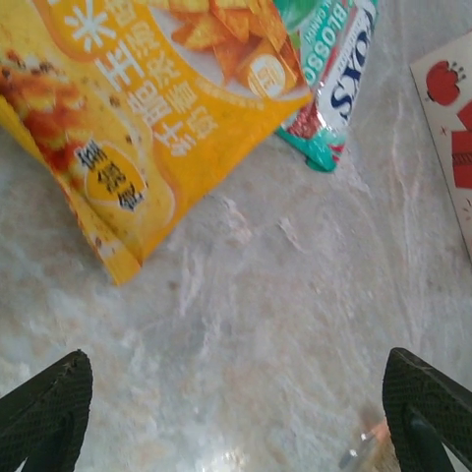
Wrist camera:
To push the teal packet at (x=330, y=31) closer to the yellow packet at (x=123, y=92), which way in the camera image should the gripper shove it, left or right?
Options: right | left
left
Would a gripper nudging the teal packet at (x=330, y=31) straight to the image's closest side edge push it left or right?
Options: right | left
right
